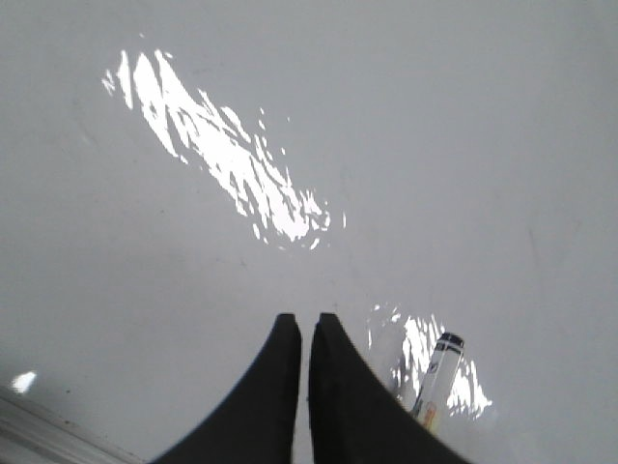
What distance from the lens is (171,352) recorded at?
0.184 m

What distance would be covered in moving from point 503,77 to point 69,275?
0.313 m

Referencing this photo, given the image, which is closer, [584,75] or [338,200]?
[338,200]

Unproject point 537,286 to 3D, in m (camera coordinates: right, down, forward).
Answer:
(0.184, 0.060, 0.387)

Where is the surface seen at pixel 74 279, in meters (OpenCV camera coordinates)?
(-0.081, 0.023, 0.166)

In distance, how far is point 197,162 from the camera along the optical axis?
19.7cm

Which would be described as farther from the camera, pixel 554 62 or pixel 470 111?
pixel 554 62

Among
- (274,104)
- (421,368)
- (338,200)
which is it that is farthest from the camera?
(421,368)

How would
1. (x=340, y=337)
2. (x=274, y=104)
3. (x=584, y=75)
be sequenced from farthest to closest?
(x=584, y=75)
(x=274, y=104)
(x=340, y=337)

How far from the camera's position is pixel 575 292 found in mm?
433

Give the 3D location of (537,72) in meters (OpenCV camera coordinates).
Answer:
(0.181, -0.111, 0.383)

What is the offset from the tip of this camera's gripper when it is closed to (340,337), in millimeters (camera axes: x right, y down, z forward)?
(7, -7, -17)

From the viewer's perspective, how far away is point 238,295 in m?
0.205

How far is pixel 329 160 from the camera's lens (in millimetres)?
240

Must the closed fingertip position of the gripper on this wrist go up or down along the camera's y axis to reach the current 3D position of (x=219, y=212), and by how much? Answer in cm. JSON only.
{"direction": "up", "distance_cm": 3.3}

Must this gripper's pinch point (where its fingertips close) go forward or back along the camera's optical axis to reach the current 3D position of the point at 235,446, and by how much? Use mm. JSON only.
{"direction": "back", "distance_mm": 52}

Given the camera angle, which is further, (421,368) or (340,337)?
(421,368)

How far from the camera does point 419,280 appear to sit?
28.8cm

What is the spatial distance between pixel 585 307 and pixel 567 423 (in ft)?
0.342

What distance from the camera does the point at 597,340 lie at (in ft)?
1.514

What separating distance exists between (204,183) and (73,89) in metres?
0.058

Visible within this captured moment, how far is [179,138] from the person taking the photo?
192mm

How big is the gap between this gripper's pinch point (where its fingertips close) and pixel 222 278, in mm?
91

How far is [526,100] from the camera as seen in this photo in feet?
1.219

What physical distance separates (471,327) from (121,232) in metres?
0.245

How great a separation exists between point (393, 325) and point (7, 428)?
18.9 centimetres

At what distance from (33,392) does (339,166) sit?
16.0 cm
